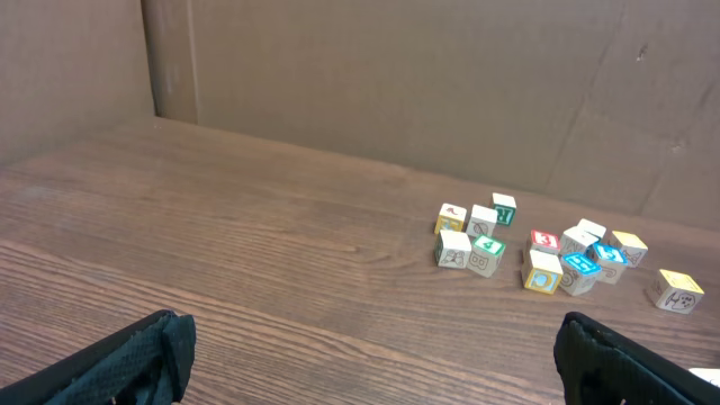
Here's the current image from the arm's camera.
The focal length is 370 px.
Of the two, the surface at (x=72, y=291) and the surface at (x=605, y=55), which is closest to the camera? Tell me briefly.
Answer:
The surface at (x=72, y=291) is closest.
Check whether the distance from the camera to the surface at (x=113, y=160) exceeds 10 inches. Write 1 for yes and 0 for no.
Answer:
1
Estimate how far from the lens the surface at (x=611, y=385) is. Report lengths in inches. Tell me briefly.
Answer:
The depth is 2.9 inches.
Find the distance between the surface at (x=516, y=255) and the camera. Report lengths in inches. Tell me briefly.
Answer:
Looks like 17.1 inches.
